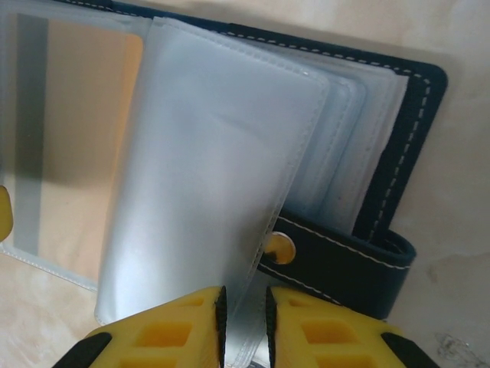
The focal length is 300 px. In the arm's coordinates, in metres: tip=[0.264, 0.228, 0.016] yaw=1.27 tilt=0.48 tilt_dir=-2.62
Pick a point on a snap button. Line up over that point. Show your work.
Snap button: pixel (279, 248)
Going straight down, the gripper lands at: (247, 301)
Gap right in the image ≈ 0.012 m
Gap up in the image ≈ 0.021 m
Image right, in the arm's axes = (cos(yaw), sin(yaw)) = (cos(1.27), sin(1.27)) = (0.296, 0.955)
Image up, in the arm's axes = (-sin(yaw), cos(yaw)) = (-0.955, 0.296)
Move = gap right × image right + gap up × image up = 0.012 × (0.296, 0.955) + 0.021 × (-0.955, 0.296) = (-0.017, 0.018) m
New position = tip + move = (0.264, 0.228) + (-0.017, 0.018) = (0.247, 0.246) m
Distance to move = √((-0.017)² + 0.018²) = 0.025 m
Lined up to begin with (within 0.02 m)? 0.025 ≥ 0.02, so no
